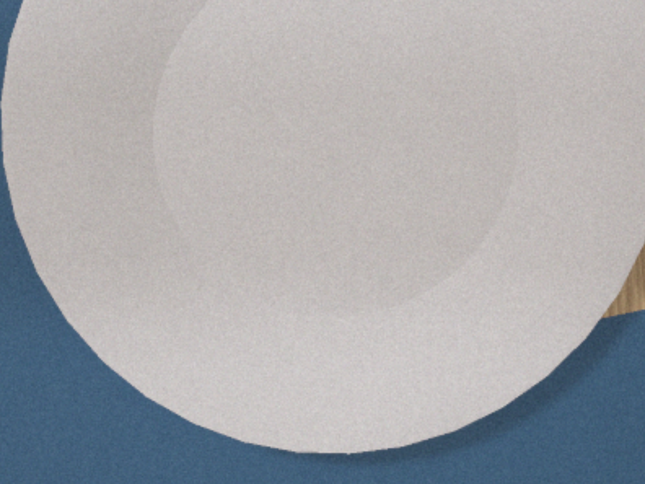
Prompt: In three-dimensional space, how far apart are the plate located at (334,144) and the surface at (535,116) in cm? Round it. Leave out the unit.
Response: 8

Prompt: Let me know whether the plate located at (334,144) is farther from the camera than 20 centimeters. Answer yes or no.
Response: Yes.

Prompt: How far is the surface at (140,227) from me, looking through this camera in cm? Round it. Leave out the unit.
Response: 35

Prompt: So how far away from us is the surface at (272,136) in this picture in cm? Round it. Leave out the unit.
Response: 35

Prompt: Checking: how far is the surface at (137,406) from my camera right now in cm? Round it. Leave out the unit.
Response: 37

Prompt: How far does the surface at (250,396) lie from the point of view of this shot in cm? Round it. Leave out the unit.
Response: 36

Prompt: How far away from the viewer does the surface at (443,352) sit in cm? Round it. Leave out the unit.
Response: 36

